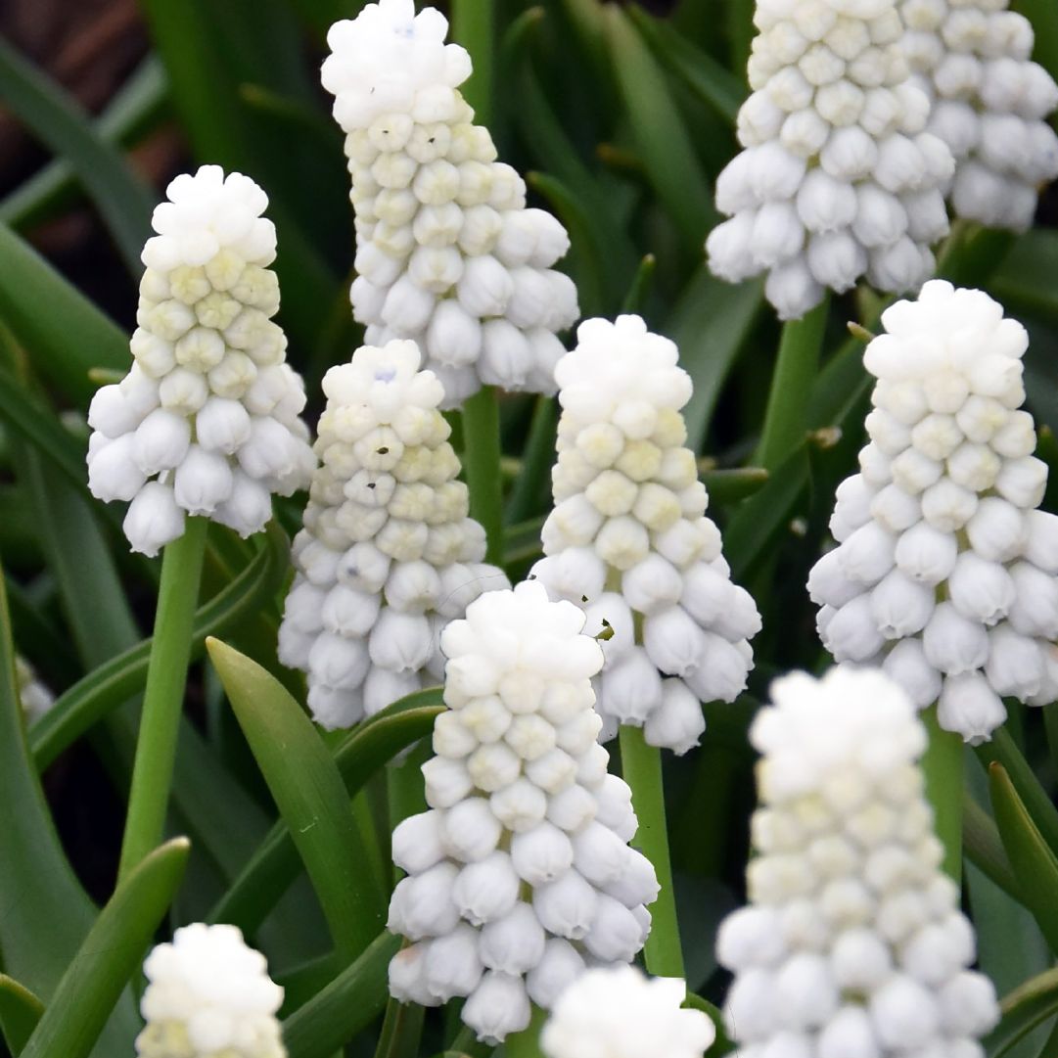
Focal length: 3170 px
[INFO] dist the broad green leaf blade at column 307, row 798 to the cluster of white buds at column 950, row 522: 0.07 m.
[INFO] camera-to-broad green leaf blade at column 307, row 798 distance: 0.32 m.
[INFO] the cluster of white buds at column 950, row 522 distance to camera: 0.30 m.
